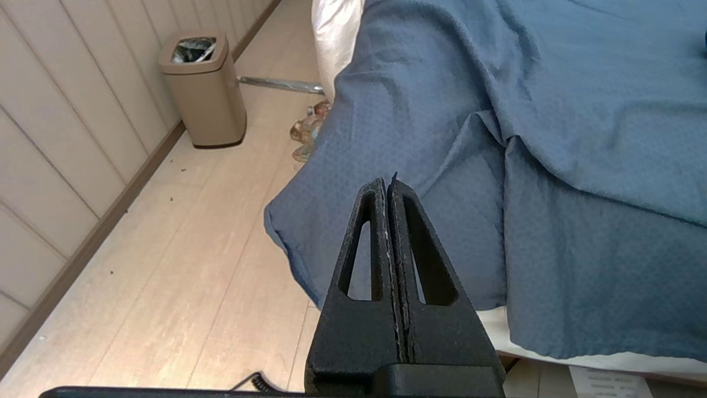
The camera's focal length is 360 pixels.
The camera sees pixel column 248, row 338 at a depth of 89.2 centimeters.
Of pixel column 106, row 217 and pixel column 503, row 229, the one nearer the lens is pixel column 503, row 229.
In the depth comparison of pixel column 251, row 74 and pixel column 291, row 291, the closer one is pixel column 291, row 291.
Ranking pixel column 542, row 147 and pixel column 56, row 64 by depth, the farther comes out as pixel column 56, row 64.
Between pixel column 56, row 64 and pixel column 503, row 229, the distance is 105.1 centimeters.
